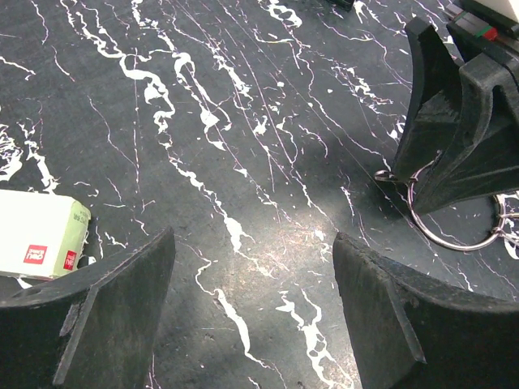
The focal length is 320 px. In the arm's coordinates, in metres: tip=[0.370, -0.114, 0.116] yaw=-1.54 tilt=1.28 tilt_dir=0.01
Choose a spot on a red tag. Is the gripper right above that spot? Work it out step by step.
Red tag: pixel (35, 255)
Spot straight below the gripper: (242, 273)
Gap right in the image ≈ -0.137 m
Gap up in the image ≈ 0.003 m
Image right, in the arm's axes = (cos(yaw), sin(yaw)) = (cos(-1.54), sin(-1.54)) = (0.031, -1.000)
Image up, in the arm's axes = (-sin(yaw), cos(yaw)) = (1.000, 0.031)
Move = gap right × image right + gap up × image up = -0.137 × (0.031, -1.000) + 0.003 × (1.000, 0.031) = (-0.001, 0.137) m
New position = tip + move = (0.370, -0.114) + (-0.001, 0.137) = (0.369, 0.023) m
Distance to move = √((-0.001)² + 0.137²) = 0.137 m
Lined up (within 0.02 m)? 0.137 ≥ 0.02, so no
